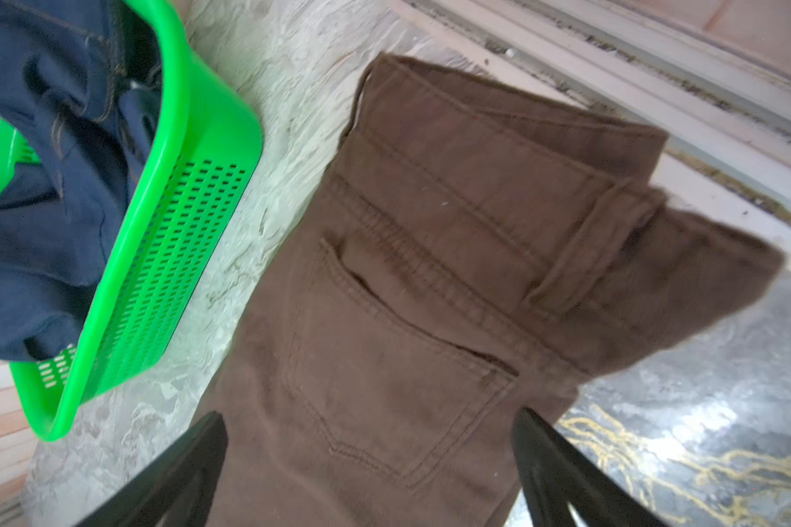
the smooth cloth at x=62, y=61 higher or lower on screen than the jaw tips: higher
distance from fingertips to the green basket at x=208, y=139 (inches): 8
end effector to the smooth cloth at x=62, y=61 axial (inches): 8
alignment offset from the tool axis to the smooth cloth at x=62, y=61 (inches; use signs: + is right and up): [-9, +4]
